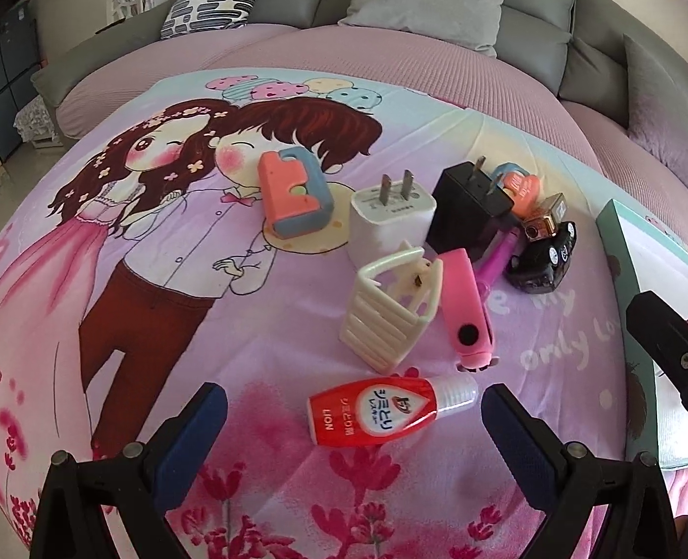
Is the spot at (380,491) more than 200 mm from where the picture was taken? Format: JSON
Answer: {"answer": false}
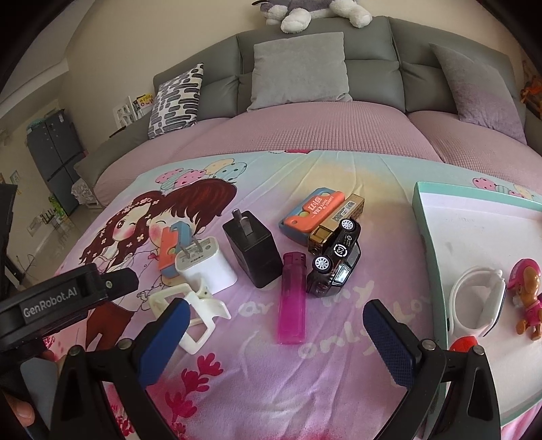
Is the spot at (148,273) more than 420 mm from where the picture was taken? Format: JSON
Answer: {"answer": false}
